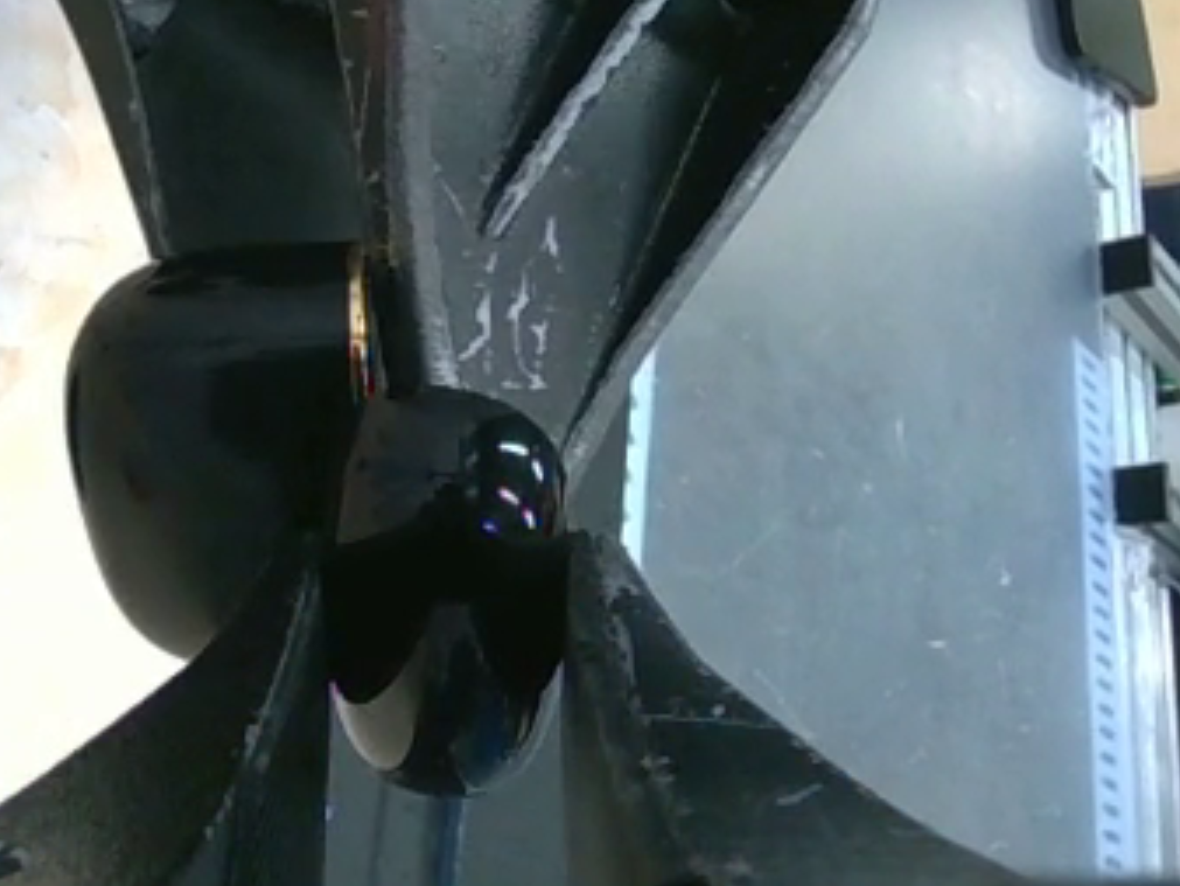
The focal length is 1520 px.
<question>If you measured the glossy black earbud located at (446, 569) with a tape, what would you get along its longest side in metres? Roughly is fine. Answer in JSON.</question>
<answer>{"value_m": 0.04}</answer>
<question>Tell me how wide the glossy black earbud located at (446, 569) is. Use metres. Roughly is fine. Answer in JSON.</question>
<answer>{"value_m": 0.02}</answer>
